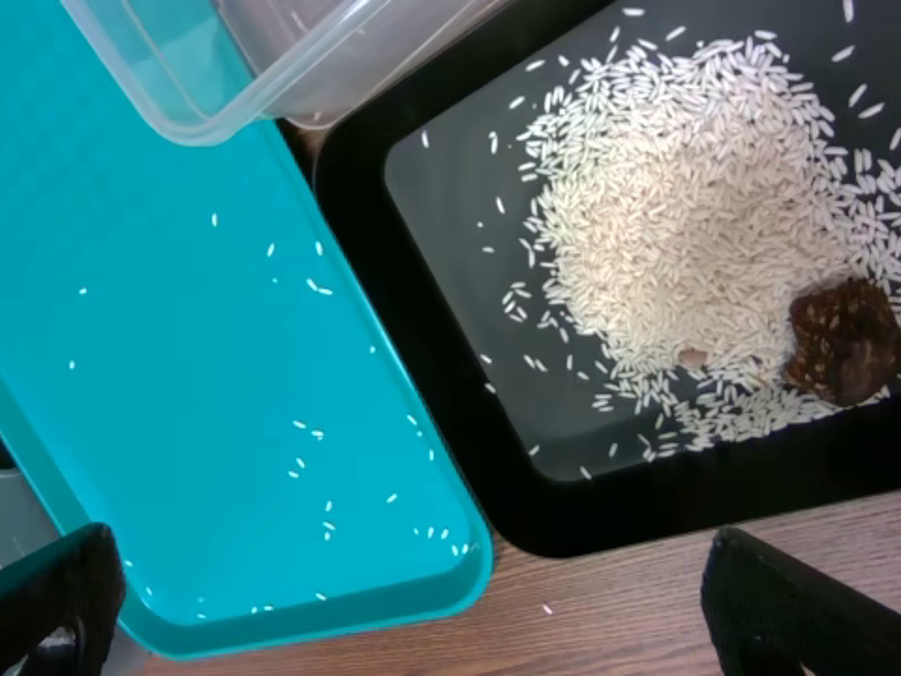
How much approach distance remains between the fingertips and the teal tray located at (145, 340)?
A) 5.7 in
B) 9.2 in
B
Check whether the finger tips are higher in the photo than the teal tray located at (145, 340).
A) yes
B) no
B
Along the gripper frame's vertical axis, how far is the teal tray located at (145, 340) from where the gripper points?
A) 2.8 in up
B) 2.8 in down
B
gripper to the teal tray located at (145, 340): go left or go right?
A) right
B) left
B
